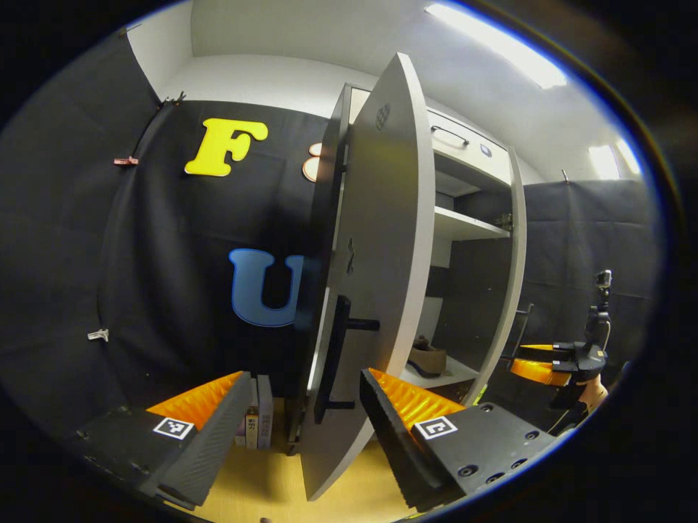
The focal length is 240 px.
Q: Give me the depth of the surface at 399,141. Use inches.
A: Approx. 7.5 inches
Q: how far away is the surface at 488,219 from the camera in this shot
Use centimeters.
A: Approx. 62.7 centimeters
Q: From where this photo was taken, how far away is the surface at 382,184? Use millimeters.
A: Approx. 230 millimeters
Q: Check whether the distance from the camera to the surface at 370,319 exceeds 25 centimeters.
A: No
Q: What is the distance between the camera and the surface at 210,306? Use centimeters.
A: Approx. 71.8 centimeters
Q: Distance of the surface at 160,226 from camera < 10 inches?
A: No
